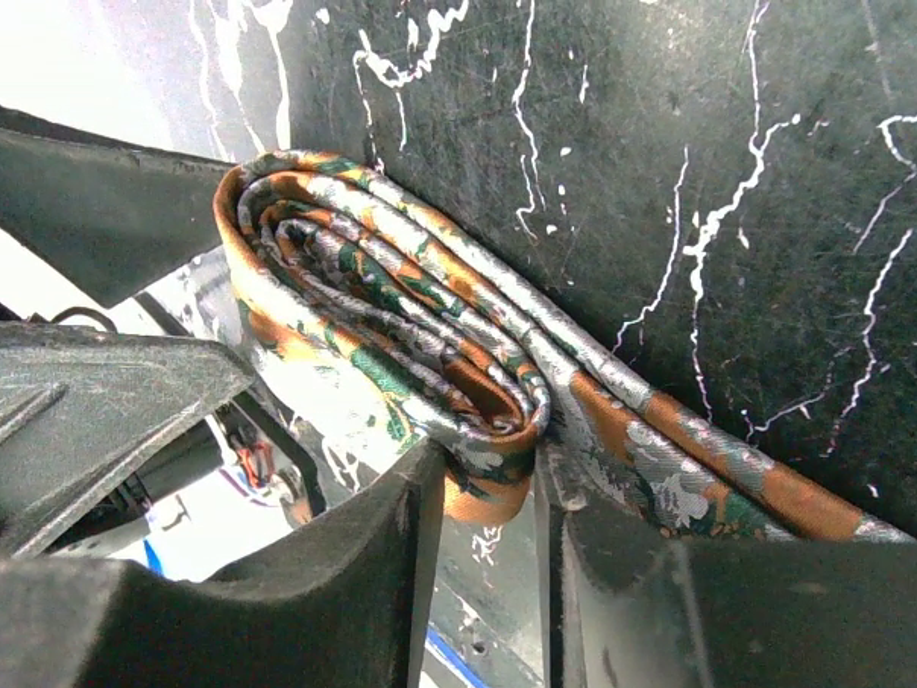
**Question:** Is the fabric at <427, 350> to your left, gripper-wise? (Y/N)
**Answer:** Y.

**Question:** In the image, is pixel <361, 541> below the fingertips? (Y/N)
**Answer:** Y.

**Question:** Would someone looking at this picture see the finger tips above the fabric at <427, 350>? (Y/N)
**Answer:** N.

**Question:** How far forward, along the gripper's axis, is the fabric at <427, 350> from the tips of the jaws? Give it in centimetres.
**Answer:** 1.8

